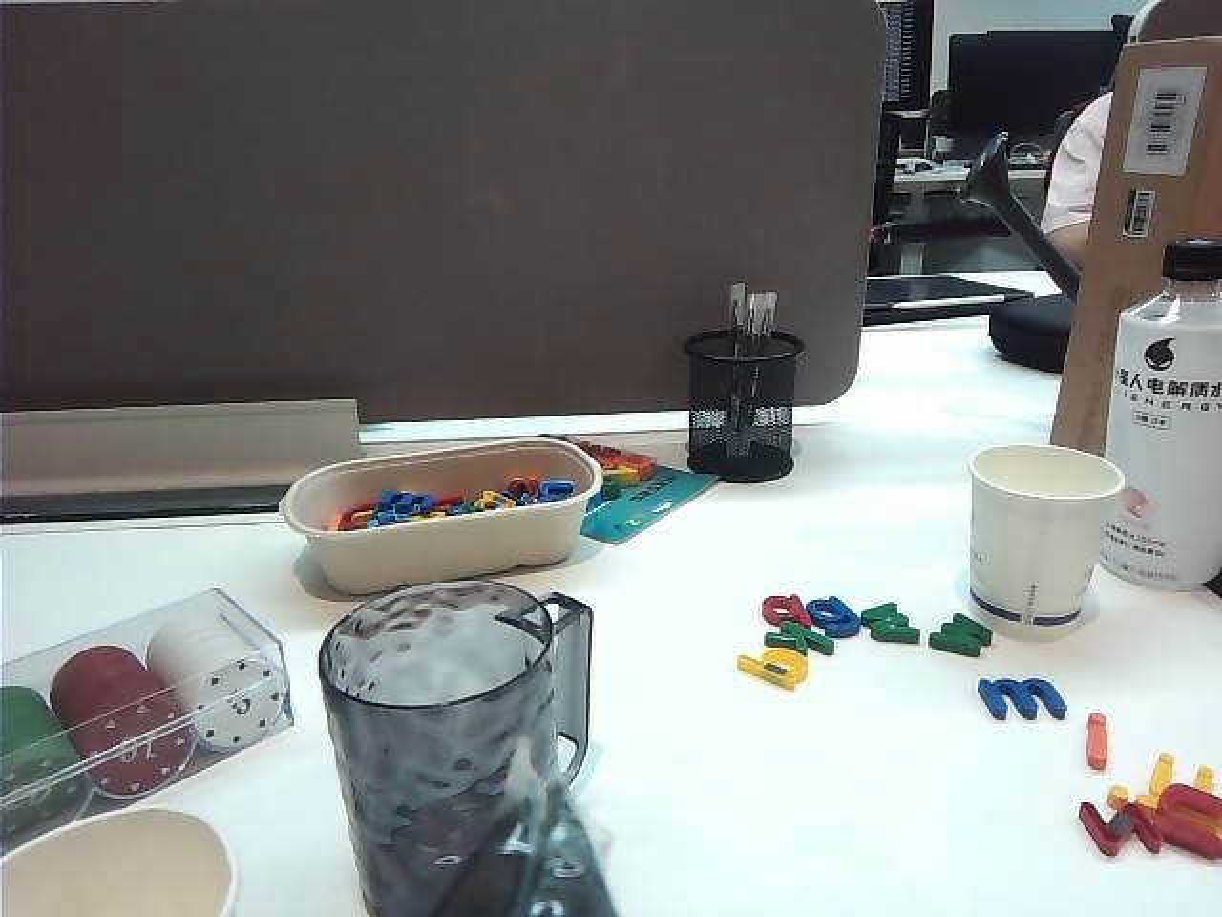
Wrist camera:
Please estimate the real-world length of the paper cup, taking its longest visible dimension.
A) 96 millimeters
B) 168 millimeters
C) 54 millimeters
A
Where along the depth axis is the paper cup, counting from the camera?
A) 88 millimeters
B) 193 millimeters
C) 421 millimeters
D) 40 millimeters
C
